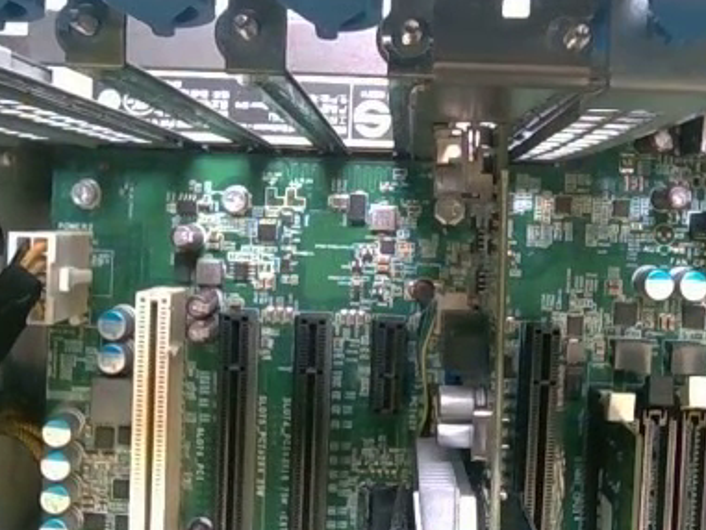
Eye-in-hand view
If I'm looking through this camera, how far away is the gpu at 460,432, in cm?

Roughly 15.0 centimetres

How far does the spot at pixel 664,345 sit from the gpu at 460,432, in cm?

Roughly 8.0 centimetres

If you measured straight from the spot at pixel 354,497 to the spot at pixel 584,460 with a ruler, what would you get, in cm?

Roughly 6.5 centimetres

Depth of the spot at pixel 354,497 from the viewer, in cm?

Roughly 20.6 centimetres

How long would a straight line from the spot at pixel 592,345 to the spot at pixel 610,269 be, in cm?

Roughly 2.2 centimetres

Next, the distance between the spot at pixel 37,156 and the spot at pixel 62,375. I need it in cm.

Roughly 6.2 centimetres

